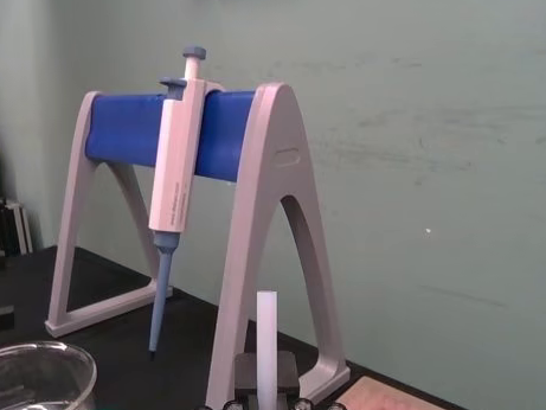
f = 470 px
1. What distance is the surface at (119, 190) from the camera at (m)?
1.206 metres.
2. Quick one: depth of the surface at (334, 177) (m)?
0.768 metres.
3. Depth comparison between the surface at (347, 179) and the surface at (525, 24): which is farther?
The surface at (347, 179).
4. What distance is the surface at (390, 372) from the camera at (m)?
0.781 metres.
5. So how far is the surface at (376, 215) from the surface at (316, 308) (m)?
0.349 metres.
